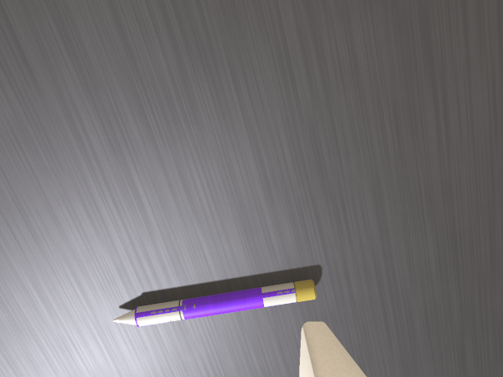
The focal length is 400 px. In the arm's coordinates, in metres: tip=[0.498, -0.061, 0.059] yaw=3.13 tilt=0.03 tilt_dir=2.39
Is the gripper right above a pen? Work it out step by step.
Pen: pixel (220, 304)
Where the gripper would land: (180, 180)
Error right in the picture ~ 0.019 m
Error up in the picture ~ -0.068 m
Picture right, in the arm's axes = (cos(yaw), sin(yaw)) = (cos(3.13), sin(3.13)) = (-1.000, 0.012)
Picture up, in the arm's axes = (-sin(yaw), cos(yaw)) = (-0.012, -1.000)
Move = error right * picture right + error up * picture up = 0.019 * (-1.000, 0.012) + (-0.068) * (-0.012, -1.000) = (-0.018, 0.068) m
Target = tip + move = (0.498, -0.061) + (-0.018, 0.068) = (0.480, 0.007) m
Length of the move = sqrt((-0.018)**2 + 0.068**2) = 0.070 m
Lined up (within 0.02 m)? 0.070 >= 0.02, so no
